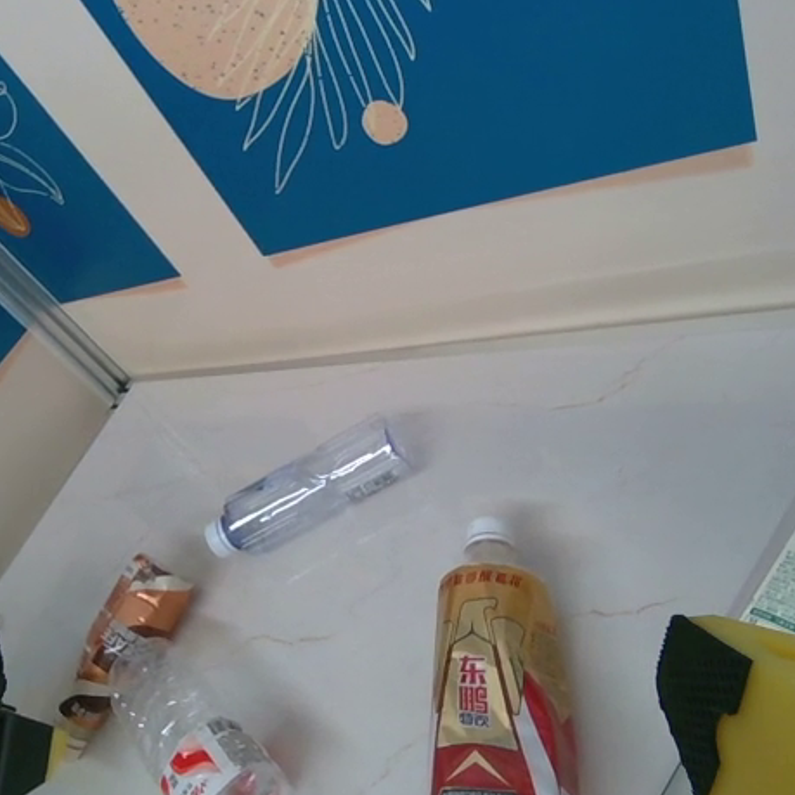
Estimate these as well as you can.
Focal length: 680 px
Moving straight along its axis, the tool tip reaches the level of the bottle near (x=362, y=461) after 395 millimeters.
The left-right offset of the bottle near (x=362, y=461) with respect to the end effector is 27 millimeters right.
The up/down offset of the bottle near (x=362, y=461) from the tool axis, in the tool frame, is 208 millimeters down.
